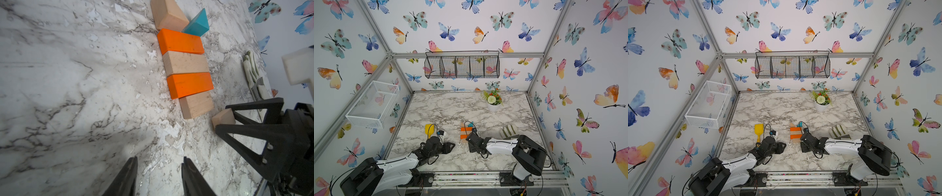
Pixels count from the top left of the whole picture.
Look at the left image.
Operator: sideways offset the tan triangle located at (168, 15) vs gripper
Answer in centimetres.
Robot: right by 1.3 centimetres
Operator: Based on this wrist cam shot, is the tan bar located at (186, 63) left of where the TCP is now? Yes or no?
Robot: no
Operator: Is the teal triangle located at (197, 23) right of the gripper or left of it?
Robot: right
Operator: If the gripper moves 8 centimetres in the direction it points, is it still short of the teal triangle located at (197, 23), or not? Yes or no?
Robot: yes
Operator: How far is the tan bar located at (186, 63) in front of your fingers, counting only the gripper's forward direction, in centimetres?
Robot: around 10.0 centimetres
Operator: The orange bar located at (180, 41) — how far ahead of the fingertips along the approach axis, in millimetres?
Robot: around 116 millimetres
